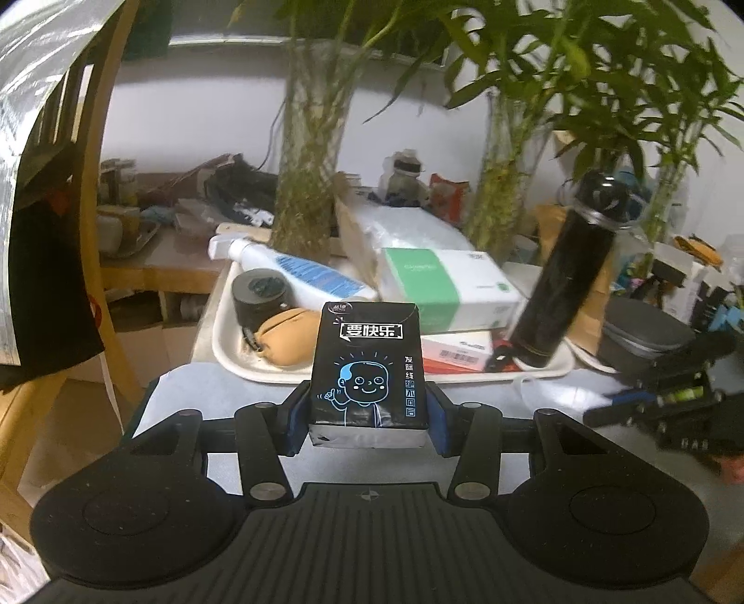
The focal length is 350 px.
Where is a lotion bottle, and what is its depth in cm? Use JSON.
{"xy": [297, 269], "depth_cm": 37.2}
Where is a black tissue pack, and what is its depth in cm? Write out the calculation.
Position in the image: (367, 366)
Endpoints: (312, 373), (424, 376)
Size in pixels = √((424 − 312)² + (376 − 373)²) = 112 px
Real size ≈ 4.6 cm
Depth = focal length × real size ÷ size in pixels = 350 × 4.6 ÷ 112 = 14.4 cm
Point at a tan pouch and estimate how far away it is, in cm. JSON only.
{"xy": [288, 338], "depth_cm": 29.1}
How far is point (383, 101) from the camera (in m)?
0.797
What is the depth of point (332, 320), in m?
0.158
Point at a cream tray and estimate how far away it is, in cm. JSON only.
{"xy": [223, 338], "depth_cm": 30.2}
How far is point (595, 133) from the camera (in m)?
0.423
